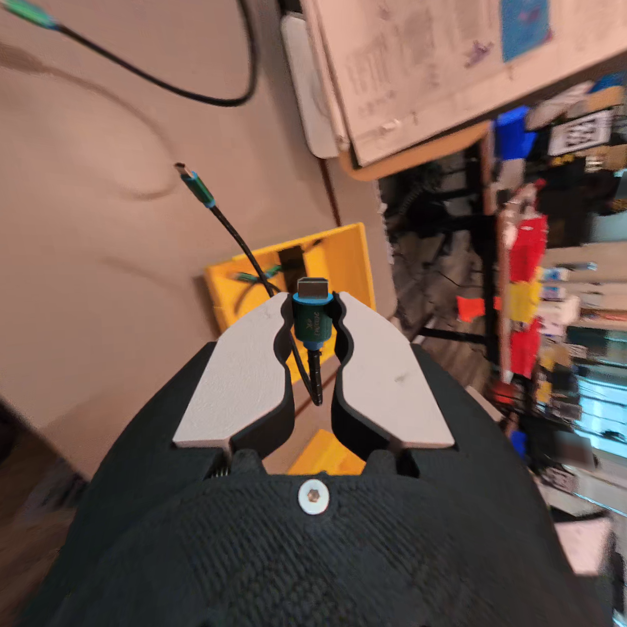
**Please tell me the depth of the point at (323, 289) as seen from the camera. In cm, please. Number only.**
12.8

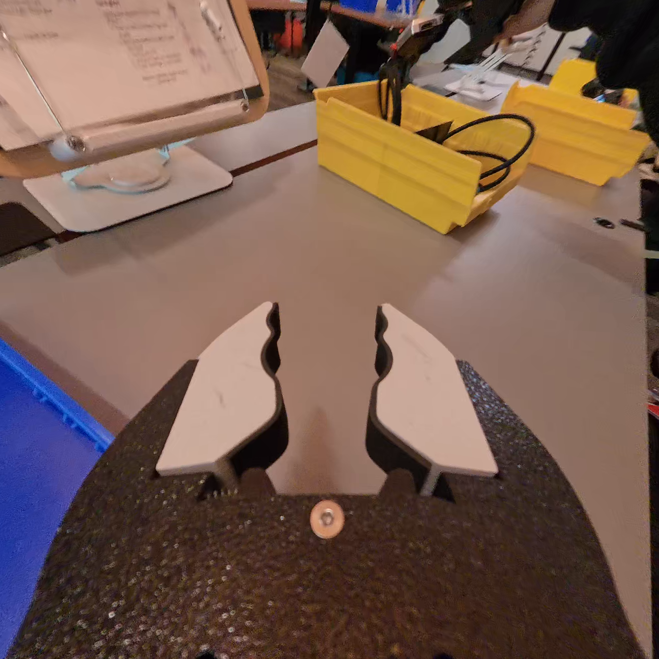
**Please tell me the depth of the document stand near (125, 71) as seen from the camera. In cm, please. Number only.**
25.2

